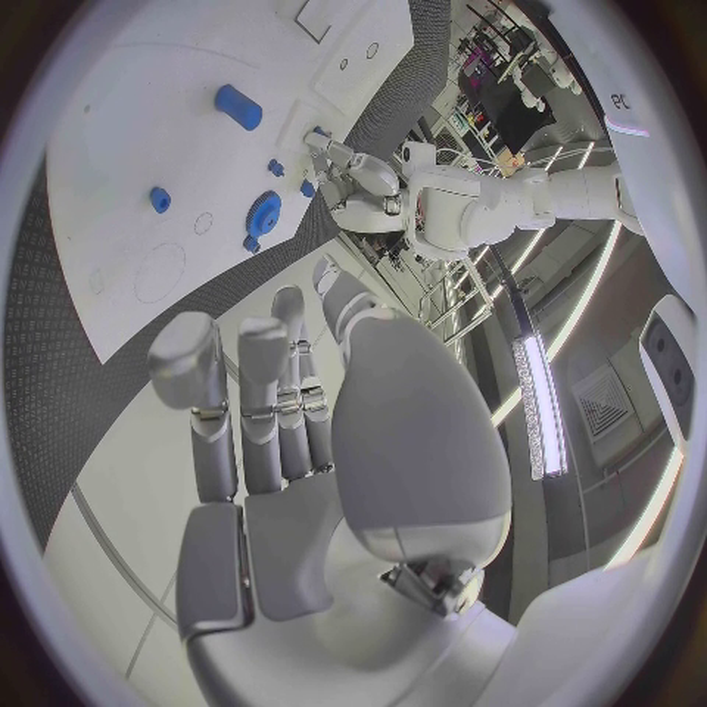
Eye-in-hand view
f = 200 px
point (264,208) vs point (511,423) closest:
point (264,208)
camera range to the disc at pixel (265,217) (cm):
24.1
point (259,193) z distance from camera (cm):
22.0
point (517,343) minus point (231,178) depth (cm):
36.2
